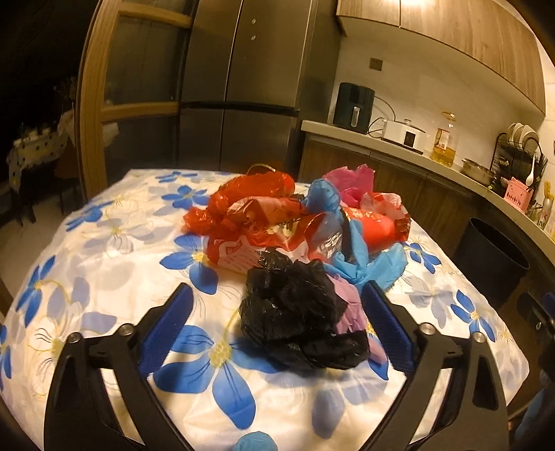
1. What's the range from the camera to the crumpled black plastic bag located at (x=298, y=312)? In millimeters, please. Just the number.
123
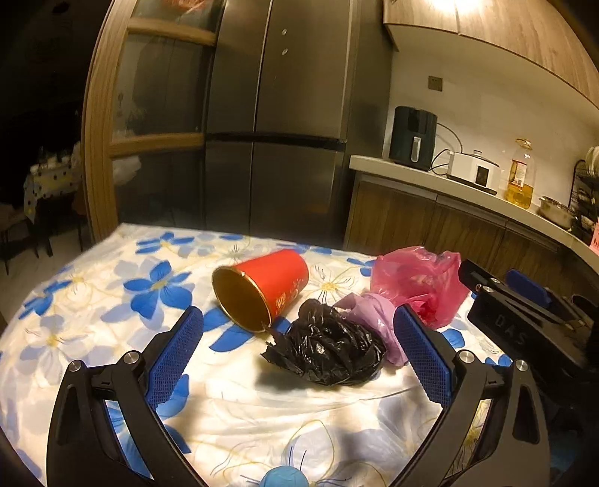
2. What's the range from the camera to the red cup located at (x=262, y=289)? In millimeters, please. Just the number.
185
